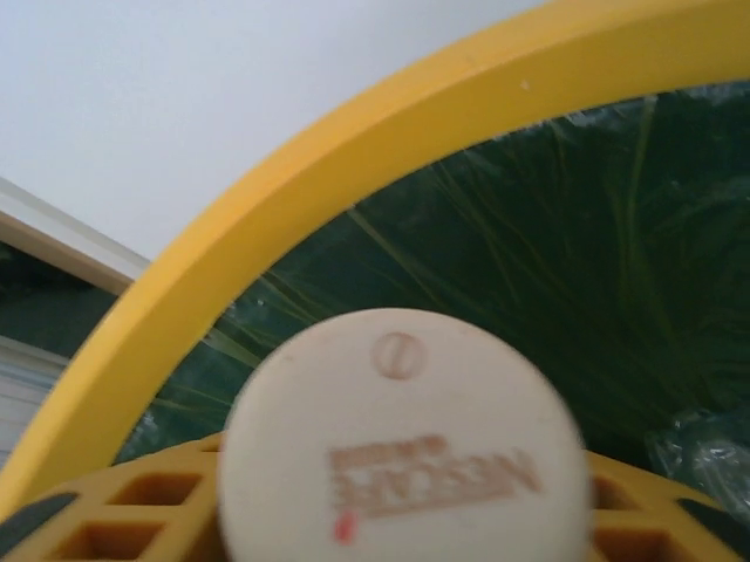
Q: What's the lateral misalignment of the white cap relative to the jaws?
A: 0.003 m right.
Q: From the wrist camera's point of view, how high or low is the white cap relative to the gripper's aim?
A: 0.027 m up.
